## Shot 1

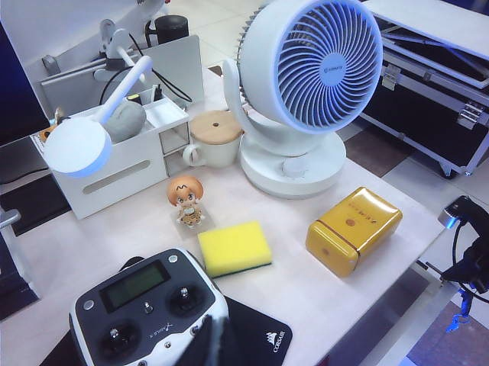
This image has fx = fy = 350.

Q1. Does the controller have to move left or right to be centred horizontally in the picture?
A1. Right.

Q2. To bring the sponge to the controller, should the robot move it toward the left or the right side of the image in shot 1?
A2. Left.

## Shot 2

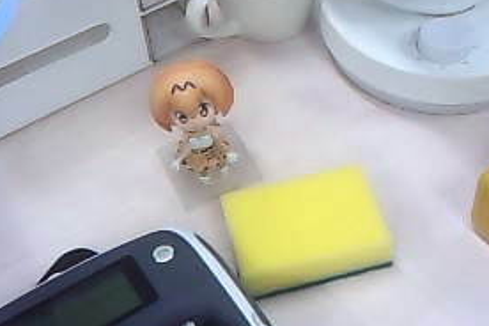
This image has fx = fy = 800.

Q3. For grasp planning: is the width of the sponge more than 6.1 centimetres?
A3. Yes.

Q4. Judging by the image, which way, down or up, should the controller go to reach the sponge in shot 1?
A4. Up.

